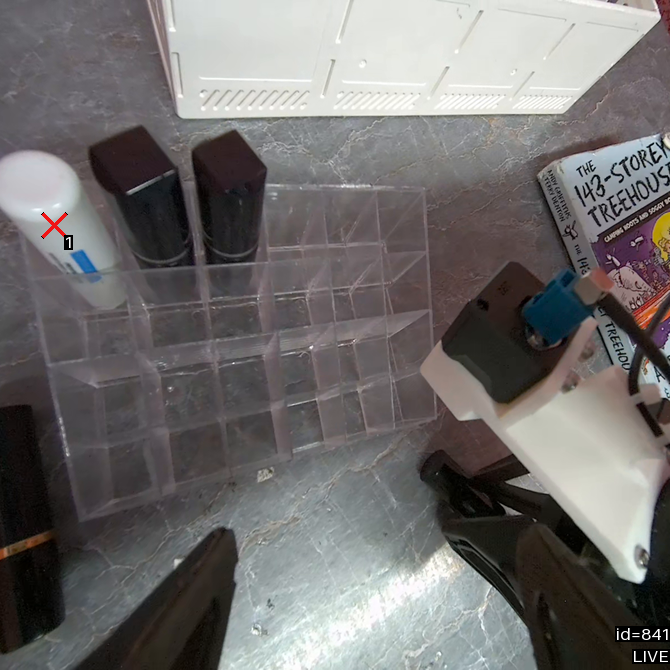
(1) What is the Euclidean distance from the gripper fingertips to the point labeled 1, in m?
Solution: Roughly 0.115 metres
